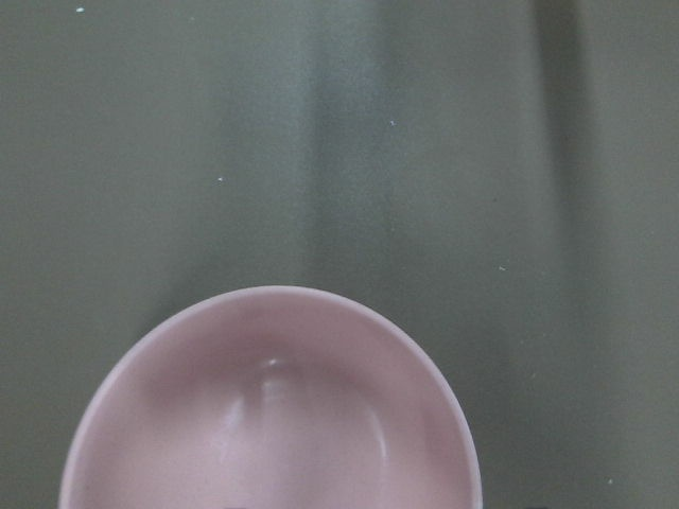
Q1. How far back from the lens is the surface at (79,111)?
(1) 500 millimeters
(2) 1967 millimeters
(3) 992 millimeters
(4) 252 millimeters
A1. (4)

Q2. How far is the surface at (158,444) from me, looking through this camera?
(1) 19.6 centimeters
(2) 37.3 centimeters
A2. (1)

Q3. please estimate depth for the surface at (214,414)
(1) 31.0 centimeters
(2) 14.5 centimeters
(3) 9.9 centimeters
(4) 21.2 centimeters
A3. (4)

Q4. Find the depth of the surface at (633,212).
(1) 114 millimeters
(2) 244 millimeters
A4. (2)

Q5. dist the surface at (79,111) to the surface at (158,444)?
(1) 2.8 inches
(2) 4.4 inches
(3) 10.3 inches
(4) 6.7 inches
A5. (4)

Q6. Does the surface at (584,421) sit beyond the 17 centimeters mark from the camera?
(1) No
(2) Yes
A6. (2)

